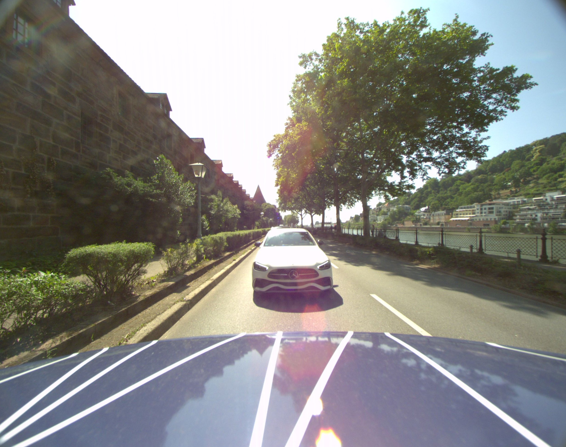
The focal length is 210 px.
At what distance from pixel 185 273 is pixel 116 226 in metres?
4.52

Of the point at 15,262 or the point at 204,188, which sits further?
the point at 204,188

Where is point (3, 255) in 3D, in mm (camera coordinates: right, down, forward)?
(-7846, 890, 5730)

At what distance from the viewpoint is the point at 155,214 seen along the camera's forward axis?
10.5 metres

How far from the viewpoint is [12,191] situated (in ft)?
19.6

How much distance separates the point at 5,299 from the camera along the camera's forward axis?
2028mm

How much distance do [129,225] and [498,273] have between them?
12.7 meters

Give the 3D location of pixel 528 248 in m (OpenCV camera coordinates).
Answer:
(10.03, 1.05, 8.64)

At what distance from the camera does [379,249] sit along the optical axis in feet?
42.2

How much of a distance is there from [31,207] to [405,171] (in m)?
28.7

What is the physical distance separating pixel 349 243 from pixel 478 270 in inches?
477

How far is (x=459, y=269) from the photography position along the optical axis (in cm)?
702

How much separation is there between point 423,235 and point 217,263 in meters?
14.4

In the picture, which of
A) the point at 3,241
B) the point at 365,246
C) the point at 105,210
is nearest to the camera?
the point at 3,241

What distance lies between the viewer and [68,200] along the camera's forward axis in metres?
7.40

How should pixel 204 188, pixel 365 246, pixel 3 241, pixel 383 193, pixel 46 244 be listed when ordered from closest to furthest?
pixel 3 241, pixel 46 244, pixel 365 246, pixel 204 188, pixel 383 193

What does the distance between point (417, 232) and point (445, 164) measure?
7629 millimetres

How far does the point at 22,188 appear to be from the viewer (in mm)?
6184

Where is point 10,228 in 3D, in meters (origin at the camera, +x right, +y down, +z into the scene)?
(-7.83, 0.16, 5.87)

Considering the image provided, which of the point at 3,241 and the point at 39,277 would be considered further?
the point at 3,241

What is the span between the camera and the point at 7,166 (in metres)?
5.87

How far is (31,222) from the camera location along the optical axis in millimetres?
6434

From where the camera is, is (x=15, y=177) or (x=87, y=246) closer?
(x=15, y=177)
